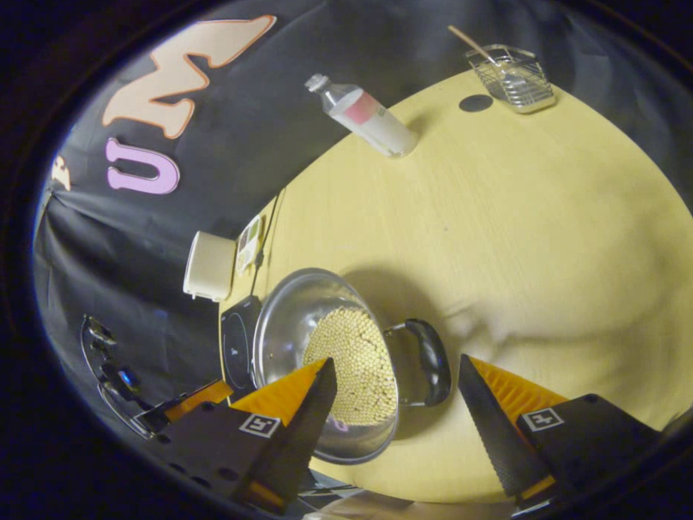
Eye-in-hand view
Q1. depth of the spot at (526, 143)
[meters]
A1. 0.196 meters

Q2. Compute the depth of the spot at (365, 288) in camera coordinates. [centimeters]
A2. 31.3 centimeters

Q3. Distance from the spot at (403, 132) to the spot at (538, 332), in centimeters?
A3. 34.0 centimeters

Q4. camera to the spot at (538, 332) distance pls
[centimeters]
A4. 14.7 centimeters

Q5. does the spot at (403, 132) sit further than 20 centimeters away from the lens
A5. yes

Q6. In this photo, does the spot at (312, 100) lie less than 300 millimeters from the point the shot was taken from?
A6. no

